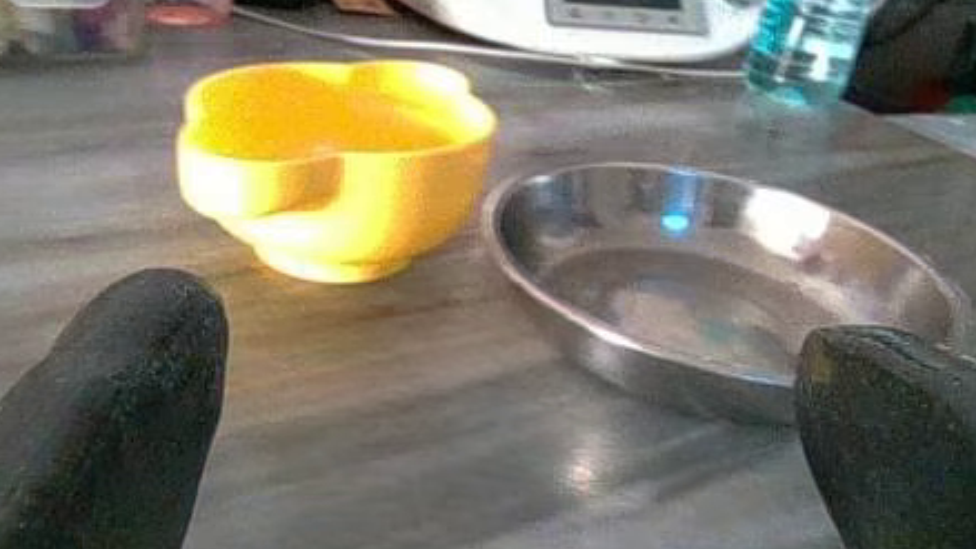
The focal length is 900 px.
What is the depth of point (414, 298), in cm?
31.8
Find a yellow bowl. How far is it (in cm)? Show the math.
Pixel: (345, 170)
Edge pixels: (178, 172), (483, 172)
Size in the image = 483 - 178 = 305 px
True size ≈ 10.0 cm
Distance = focal length · true size / size in the image = 900 · 10.0 / 305 = 29.5 cm
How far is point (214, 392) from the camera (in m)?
0.101
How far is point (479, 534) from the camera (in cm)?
22.3
